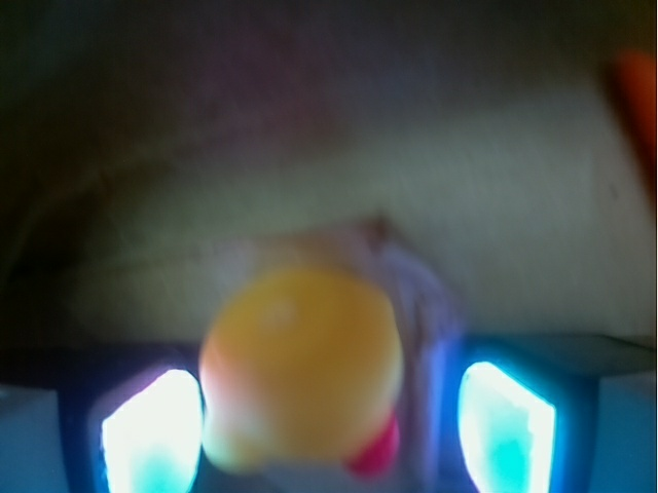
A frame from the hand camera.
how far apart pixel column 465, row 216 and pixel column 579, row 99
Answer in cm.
About 4.4 cm.
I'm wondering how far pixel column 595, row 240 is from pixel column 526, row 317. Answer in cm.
Roughly 2.7 cm in a straight line.
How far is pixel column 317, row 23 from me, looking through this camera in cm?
Roughly 9.0 cm.
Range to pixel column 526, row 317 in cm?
8.5 cm or so.
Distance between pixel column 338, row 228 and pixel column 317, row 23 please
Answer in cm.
I get 5.7 cm.
